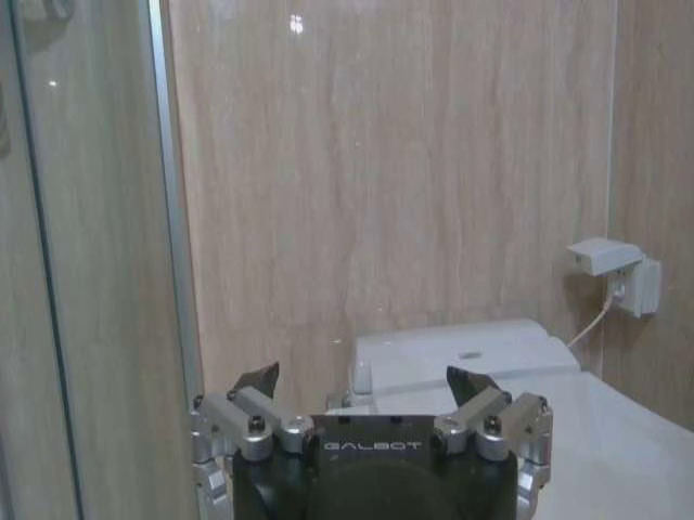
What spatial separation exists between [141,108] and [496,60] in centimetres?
79.8

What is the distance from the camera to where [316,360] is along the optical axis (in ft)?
2.858

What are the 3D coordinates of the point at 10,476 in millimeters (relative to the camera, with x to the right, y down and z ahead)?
(-419, 195, 428)

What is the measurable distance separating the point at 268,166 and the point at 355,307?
1.067 ft

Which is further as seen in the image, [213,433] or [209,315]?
[209,315]

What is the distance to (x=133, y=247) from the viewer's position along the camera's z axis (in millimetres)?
706

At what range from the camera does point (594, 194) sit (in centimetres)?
88.1

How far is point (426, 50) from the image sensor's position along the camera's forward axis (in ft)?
2.648

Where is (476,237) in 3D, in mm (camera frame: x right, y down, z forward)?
(310, -50, 869)

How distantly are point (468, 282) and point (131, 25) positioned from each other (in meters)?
0.872

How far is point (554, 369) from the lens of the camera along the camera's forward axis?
0.592 metres

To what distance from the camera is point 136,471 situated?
2.182 ft

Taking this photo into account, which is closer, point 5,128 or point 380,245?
point 5,128

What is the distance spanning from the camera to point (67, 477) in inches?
19.43

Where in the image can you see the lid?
(622, 449)

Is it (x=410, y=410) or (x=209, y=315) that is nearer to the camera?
(x=410, y=410)

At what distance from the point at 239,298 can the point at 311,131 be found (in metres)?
0.344

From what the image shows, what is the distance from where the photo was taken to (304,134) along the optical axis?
80.9 cm
